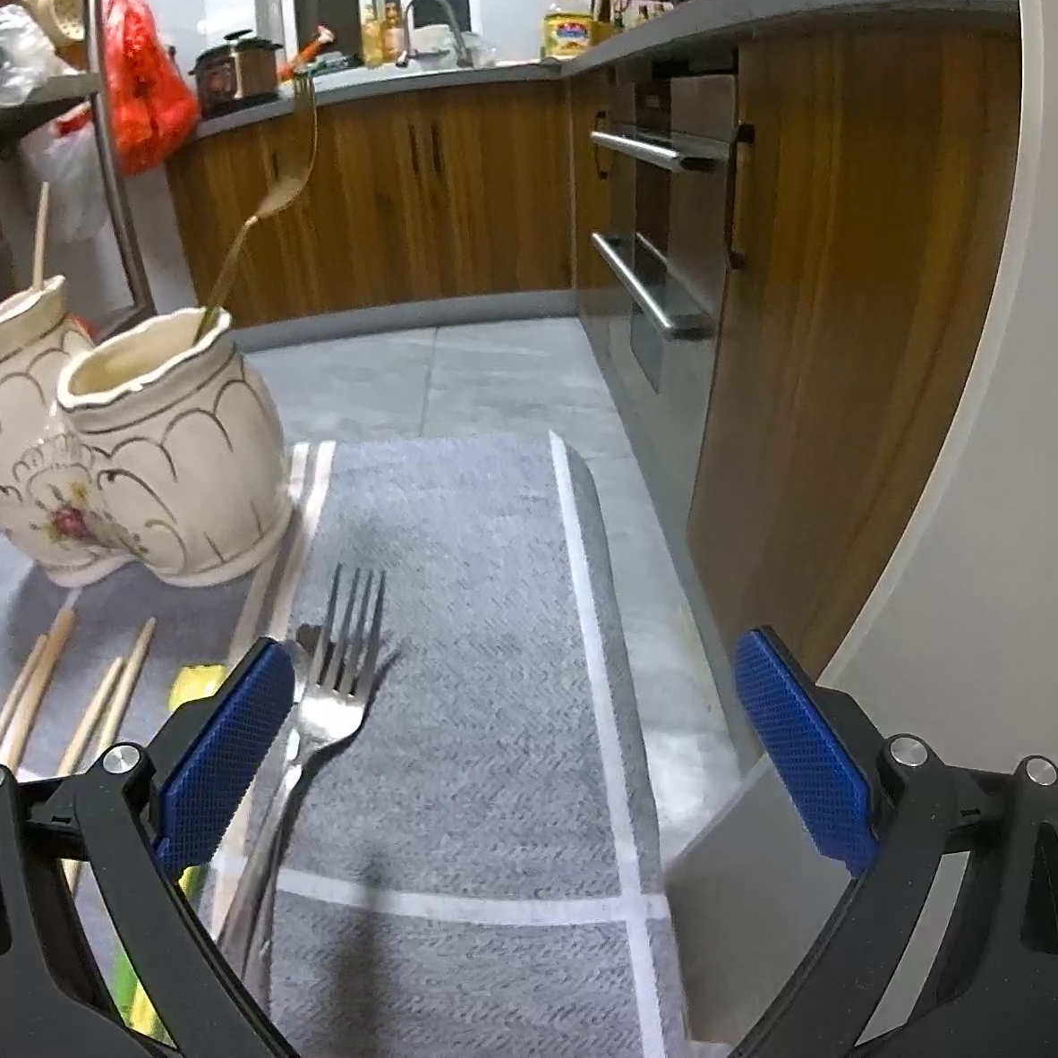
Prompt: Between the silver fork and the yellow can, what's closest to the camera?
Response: The silver fork.

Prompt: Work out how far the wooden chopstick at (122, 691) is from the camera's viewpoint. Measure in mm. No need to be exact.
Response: Approximately 163 mm.

